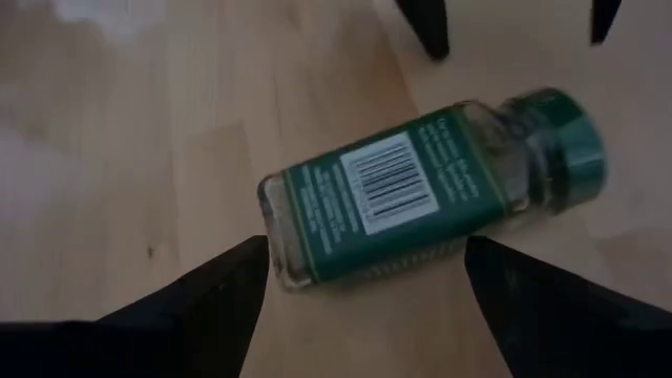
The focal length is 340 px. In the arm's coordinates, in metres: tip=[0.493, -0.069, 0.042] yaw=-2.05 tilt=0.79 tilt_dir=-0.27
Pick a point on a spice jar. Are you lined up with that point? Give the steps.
Spice jar: at (408, 194)
Going straight down, the gripper lands at: (369, 251)
Offset right in the picture ≈ 0.014 m
Offset up in the picture ≈ 0.014 m
Picture right, in the arm's axes = (cos(yaw), sin(yaw)) = (cos(-2.05), sin(-2.05)) = (-0.461, -0.887)
Picture up, in the arm's axes = (-sin(yaw), cos(yaw)) = (0.887, -0.461)
Move = offset right × picture right + offset up × picture up = 0.014 × (-0.461, -0.887) + 0.014 × (0.887, -0.461) = (0.006, -0.019) m
Target = tip + move = (0.493, -0.069) + (0.006, -0.019) = (0.499, -0.088) m
Distance to move = √(0.006² + (-0.019)²) = 0.01992 m
Lined up (within 0.02 m)? 0.01992 < 0.02, so yes
